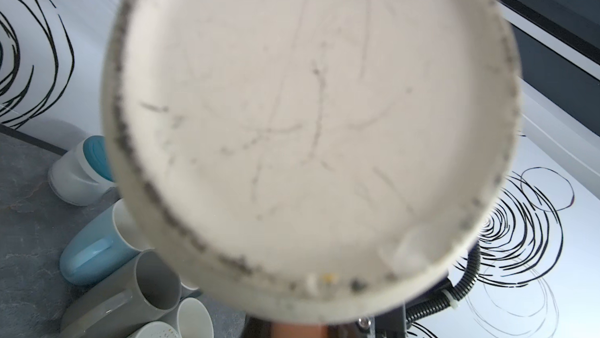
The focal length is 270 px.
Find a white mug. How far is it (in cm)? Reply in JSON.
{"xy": [189, 318], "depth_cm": 41.0}
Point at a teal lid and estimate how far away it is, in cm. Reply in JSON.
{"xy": [95, 156], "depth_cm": 42.3}
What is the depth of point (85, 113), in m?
0.489
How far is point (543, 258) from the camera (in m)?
0.680
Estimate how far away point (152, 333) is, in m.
0.333
